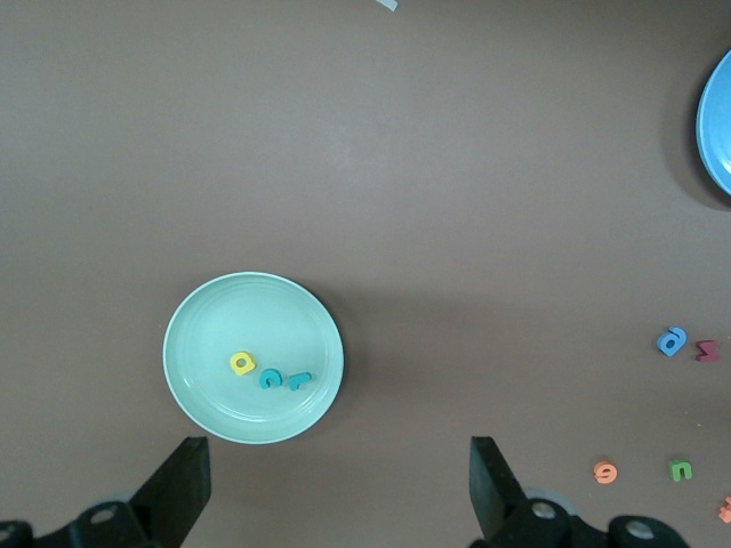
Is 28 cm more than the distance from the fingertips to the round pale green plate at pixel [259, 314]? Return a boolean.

False

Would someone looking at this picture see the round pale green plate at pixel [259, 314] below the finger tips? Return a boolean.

False

